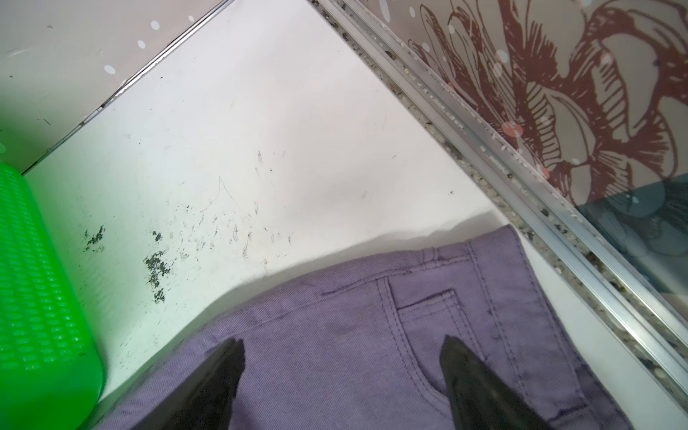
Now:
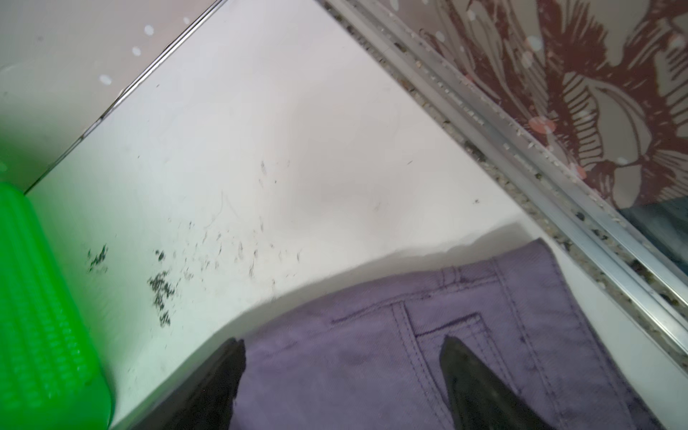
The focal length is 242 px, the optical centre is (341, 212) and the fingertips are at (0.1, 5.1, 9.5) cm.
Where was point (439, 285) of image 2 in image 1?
[419, 262]
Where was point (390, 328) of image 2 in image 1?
[374, 302]
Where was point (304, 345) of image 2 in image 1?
[295, 315]
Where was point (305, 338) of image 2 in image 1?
[297, 308]
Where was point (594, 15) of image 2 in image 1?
[546, 34]
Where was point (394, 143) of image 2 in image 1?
[381, 139]
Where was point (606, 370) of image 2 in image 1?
[559, 338]
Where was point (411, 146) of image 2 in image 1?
[396, 142]
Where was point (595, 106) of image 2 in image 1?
[552, 112]
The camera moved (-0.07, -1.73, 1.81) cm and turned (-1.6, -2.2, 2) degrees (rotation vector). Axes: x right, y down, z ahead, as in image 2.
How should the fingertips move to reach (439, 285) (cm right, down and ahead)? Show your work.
In image 1: (419, 262)
Lens distortion: small
Without the rotation = (419, 262) rotated by (1.6, 2.2, -2) degrees = (431, 253)
Parallax in y = 253 - 285 = -32 px
Pixels from centre = 253 - 212 = 41 px
Depth = (focal length * move down - pixels from centre * move ahead) / parallax = (242 * (-1.73) - 41 * 1.81) / (-32) = (-418.66 - 74.21) / (-32) = -492.87 / (-32) = 15.4 cm
Right of the camera: about 6.3 cm
Down from the camera: about 4.3 cm
Offset = (right, down, depth) - fingertips = (6.3, 4.3, 15.4) - (0.1, 5.1, 9.5) = (6.2, -0.8, 5.9) cm
Between the fingers? no
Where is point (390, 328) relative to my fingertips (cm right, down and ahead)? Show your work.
In image 1: (374, 302)
Lens distortion: small
Without the rotation = (374, 302) rotated by (1.6, 2.2, -2) degrees = (386, 294)
Parallax in y = 294 - 328 = -34 px
Pixels from centre = 294 - 212 = 82 px
Depth = (focal length * move down - pixels from centre * move ahead) / parallax = (242 * (-1.73) - 82 * 1.81) / (-34) = (-418.66 - 148.42) / (-34) = -567.08 / (-34) = 16.7 cm
Right of the camera: about 3.4 cm
Down from the camera: about 7.5 cm
Offset = (right, down, depth) - fingertips = (3.4, 7.5, 16.7) - (0.1, 5.1, 9.5) = (3.3, 2.4, 7.2) cm
Between the fingers? no
